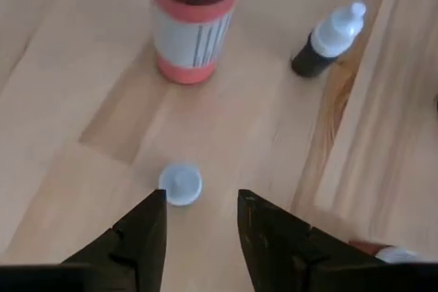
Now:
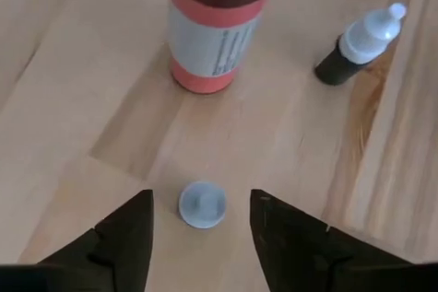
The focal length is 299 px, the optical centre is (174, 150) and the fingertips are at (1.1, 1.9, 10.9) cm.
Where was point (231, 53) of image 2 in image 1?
[208, 47]
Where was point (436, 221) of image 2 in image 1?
[398, 205]
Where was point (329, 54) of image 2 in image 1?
[303, 48]
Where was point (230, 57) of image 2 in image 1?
[207, 51]
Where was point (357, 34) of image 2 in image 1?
[325, 30]
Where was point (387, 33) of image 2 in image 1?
[352, 29]
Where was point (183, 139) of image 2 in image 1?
[166, 126]
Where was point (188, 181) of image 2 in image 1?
[168, 163]
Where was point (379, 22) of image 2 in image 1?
[343, 19]
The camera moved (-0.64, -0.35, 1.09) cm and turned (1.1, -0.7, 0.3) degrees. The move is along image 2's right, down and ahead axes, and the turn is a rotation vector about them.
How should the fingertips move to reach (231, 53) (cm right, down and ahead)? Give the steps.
Same point in image 1: (208, 47)
Lens distortion: small
With the camera's turn undone = (208, 47) rotated by (-1.1, 0.7, -0.3) degrees = (211, 53)
Parallax in x = 211 - 231 = -20 px
Pixels from centre = 211 - 174 = 37 px
Depth = (focal length * move right - pixels from centre * move ahead) / parallax = (299 * (-0.64) - 37 * 1.09) / (-20) = (-191.36 - 40.33) / (-20) = -231.69 / (-20) = 11.6 cm
Right of the camera = (x - centre x) * depth / focal length = (231 - 174) * 11.6 / 299 = 2.2 cm
Down from the camera = (y - centre y) * depth / focal length = (53 - 150) * 11.6 / 299 = -3.8 cm
From the fingertips = (right, down, depth) - fingertips = (2.2, -3.8, 11.6) - (1.1, 1.9, 10.9) = (1.1, -5.7, 0.7) cm
Between the fingers? no
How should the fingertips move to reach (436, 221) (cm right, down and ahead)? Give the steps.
Same point in image 1: (398, 205)
Lens distortion: small
With the camera's turn undone = (398, 205) rotated by (-1.1, 0.7, -0.3) degrees = (405, 210)
Parallax in x = 405 - 436 = -31 px
Pixels from centre = 405 - 174 = 231 px
Depth = (focal length * move right - pixels from centre * move ahead) / parallax = (299 * (-0.64) - 231 * 1.09) / (-31) = (-191.36 - 251.79) / (-31) = -443.15 / (-31) = 14.3 cm
Right of the camera: about 12.7 cm
Down from the camera: about 3.5 cm
From the fingertips = (right, down, depth) - fingertips = (12.7, 3.5, 14.3) - (1.1, 1.9, 10.9) = (11.6, 1.6, 3.4) cm
Between the fingers? no
